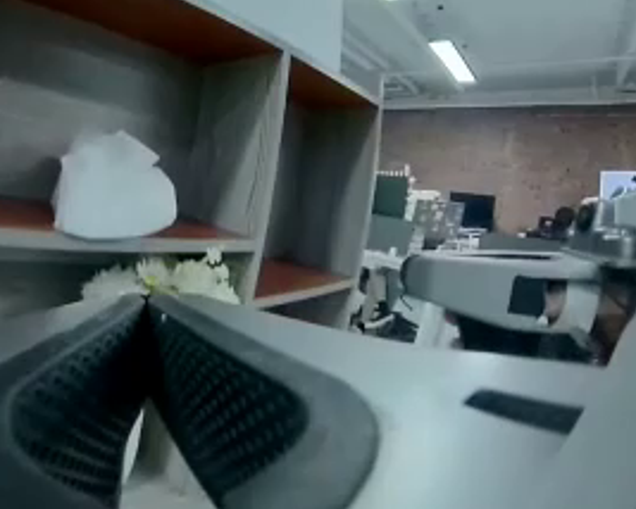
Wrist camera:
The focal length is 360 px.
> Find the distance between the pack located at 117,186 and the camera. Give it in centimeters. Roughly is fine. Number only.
22
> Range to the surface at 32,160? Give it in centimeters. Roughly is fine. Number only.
26
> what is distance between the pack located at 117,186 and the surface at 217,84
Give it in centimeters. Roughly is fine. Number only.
24
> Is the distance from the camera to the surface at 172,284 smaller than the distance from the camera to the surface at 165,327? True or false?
false
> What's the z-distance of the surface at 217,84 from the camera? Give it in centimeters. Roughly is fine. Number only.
40
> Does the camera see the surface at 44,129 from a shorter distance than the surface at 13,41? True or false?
false
